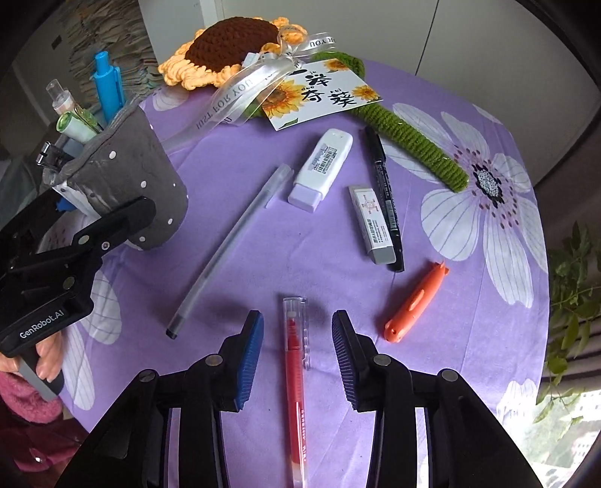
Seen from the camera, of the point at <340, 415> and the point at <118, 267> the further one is the point at <118, 267>.
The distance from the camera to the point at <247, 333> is 3.9 in.
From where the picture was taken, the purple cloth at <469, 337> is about 5.0 in away.
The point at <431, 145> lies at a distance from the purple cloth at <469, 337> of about 6.4 in.
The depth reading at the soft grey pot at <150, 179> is 4.3 in.
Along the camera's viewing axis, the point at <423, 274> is 5.7 in out.
